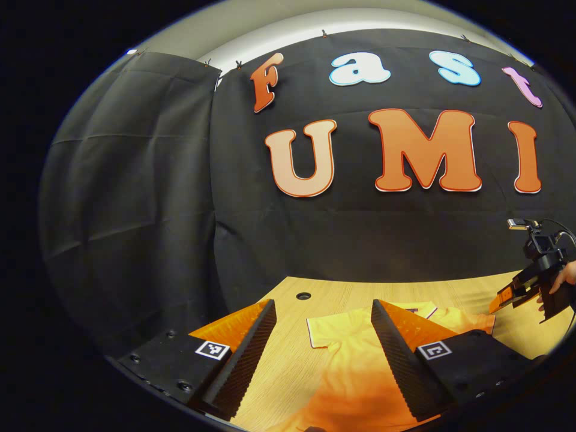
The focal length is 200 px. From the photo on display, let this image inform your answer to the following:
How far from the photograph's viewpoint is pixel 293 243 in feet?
2.573

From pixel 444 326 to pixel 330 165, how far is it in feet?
2.247

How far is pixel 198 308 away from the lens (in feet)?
2.259

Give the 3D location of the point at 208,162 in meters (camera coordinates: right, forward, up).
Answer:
(-0.400, 0.857, 0.294)

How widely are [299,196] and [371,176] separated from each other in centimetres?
28.1

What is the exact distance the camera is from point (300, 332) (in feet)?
1.479

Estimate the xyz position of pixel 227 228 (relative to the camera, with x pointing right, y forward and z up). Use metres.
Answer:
(-0.273, 0.832, -0.060)

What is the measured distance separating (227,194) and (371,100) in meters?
0.726

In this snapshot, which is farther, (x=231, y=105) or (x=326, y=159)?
(x=231, y=105)

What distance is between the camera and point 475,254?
431 mm

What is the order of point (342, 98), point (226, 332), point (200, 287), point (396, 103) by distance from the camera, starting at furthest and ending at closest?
point (200, 287), point (342, 98), point (396, 103), point (226, 332)

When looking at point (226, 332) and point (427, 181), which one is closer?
point (226, 332)

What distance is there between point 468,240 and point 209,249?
1.047 meters

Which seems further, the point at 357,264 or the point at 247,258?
the point at 247,258

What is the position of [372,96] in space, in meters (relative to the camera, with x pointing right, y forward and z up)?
(0.269, 0.498, 0.483)

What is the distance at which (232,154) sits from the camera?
2.688 feet

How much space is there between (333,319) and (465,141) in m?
0.768

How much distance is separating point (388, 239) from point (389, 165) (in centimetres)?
29.4

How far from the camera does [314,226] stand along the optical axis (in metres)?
0.725

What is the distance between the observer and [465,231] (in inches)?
17.56

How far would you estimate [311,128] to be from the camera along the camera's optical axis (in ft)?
2.125

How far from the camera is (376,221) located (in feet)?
2.001

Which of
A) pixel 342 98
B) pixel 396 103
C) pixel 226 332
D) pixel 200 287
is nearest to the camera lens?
pixel 226 332
